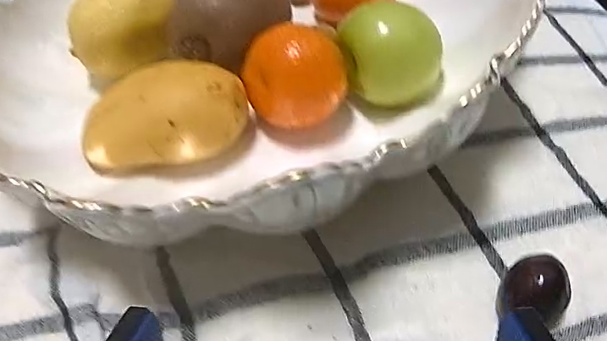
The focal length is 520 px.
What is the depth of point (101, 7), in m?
0.230
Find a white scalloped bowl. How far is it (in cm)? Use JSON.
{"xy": [201, 211], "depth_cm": 14.7}
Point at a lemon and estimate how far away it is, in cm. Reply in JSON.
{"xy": [120, 25], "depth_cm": 23.3}
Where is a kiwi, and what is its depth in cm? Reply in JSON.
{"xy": [228, 19], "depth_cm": 22.7}
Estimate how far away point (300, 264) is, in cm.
20.0
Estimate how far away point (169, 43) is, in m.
0.238
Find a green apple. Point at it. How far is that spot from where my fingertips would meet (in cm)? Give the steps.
Where the fingertips would meet: at (328, 312), depth ~ 13.1 cm
Green apple: at (393, 52), depth ~ 21.4 cm
Forward = object depth - fingertip depth = 21.4 - 13.1 = 8.3 cm
Right of the fingertips ~ 2.7 cm
Down from the fingertips ~ -8.7 cm
Distance = sqrt(forward**2 + right**2 + down**2) = sqrt(8.3**2 + 2.7**2 + (-8.7)**2) = 12.3 cm
